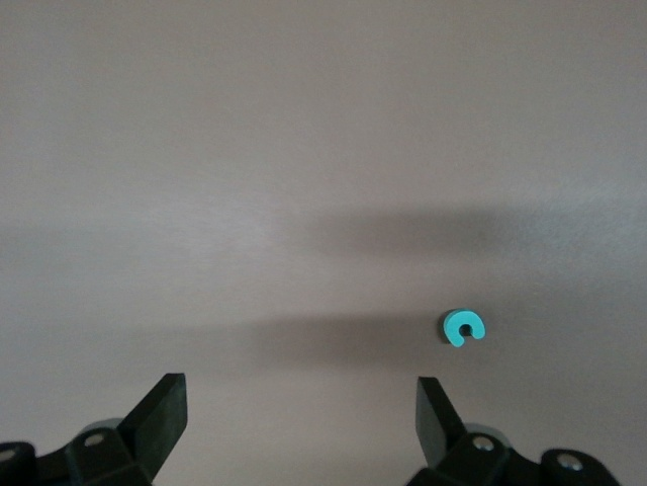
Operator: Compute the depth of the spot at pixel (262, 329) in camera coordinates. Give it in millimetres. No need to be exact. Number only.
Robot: 258
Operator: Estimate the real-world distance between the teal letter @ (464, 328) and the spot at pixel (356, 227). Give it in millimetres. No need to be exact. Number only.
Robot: 95
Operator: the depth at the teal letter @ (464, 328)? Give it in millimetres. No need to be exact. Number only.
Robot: 251
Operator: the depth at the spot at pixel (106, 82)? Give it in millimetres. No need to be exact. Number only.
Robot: 253
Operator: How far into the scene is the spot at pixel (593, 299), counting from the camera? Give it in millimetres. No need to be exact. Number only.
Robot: 251
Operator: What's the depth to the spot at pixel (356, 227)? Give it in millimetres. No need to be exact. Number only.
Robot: 253
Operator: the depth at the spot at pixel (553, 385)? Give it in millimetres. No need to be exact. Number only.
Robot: 254
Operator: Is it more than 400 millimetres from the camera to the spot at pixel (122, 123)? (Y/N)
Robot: N
